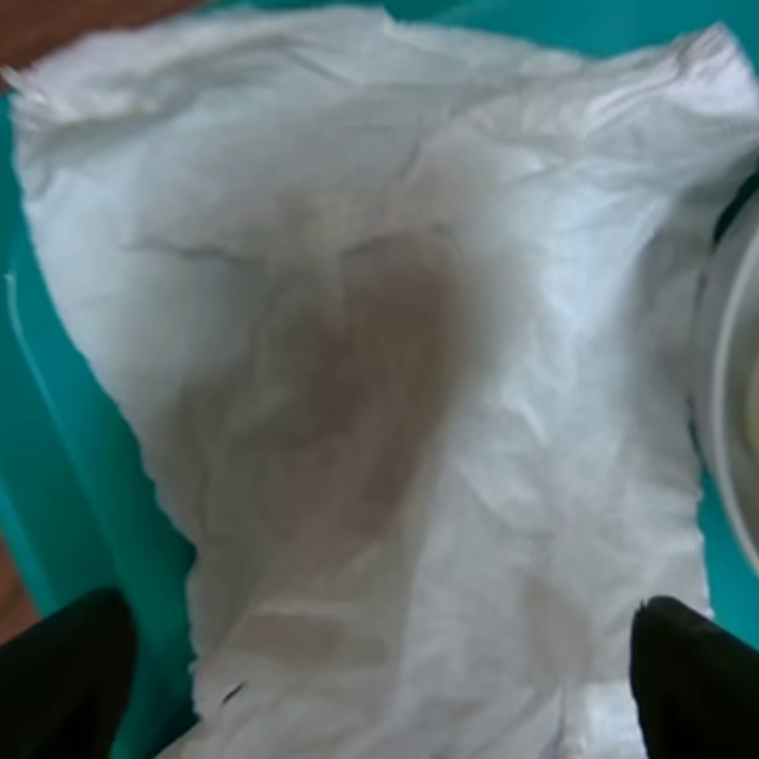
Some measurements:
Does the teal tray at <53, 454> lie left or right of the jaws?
I'm going with left.
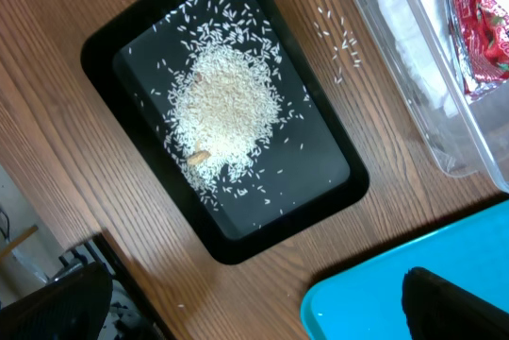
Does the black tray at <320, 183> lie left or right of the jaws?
I'm going with right.
